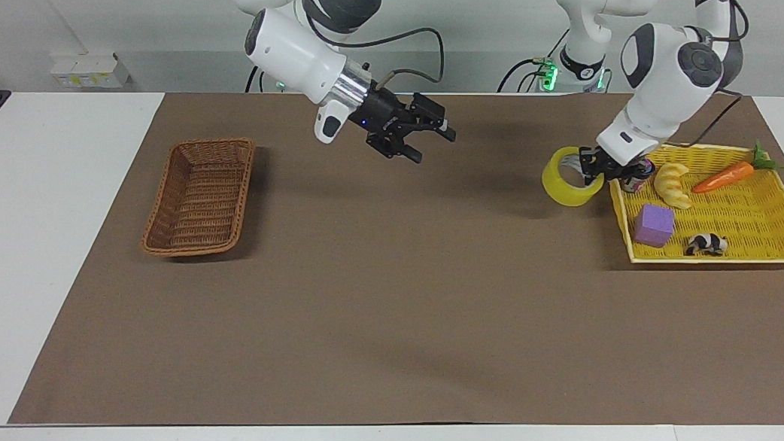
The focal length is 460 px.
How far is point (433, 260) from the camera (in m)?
0.959
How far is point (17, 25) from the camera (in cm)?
175.0
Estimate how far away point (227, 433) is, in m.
0.772
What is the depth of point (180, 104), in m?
1.210
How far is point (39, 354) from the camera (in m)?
0.834
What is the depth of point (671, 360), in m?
0.843
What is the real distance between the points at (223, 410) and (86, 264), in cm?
44.2
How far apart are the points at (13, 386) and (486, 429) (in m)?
0.821
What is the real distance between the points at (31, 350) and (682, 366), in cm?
118.2
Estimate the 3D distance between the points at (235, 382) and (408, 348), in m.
0.310
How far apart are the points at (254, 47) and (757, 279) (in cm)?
103.3
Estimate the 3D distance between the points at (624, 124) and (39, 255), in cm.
116.4
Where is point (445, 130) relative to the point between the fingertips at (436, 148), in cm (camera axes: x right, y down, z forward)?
1.4, -2.6, -5.2
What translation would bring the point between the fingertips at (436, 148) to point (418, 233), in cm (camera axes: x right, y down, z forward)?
-3.6, 17.1, 18.6
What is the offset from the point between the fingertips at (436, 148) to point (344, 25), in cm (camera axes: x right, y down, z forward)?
-13.4, -16.9, -13.8
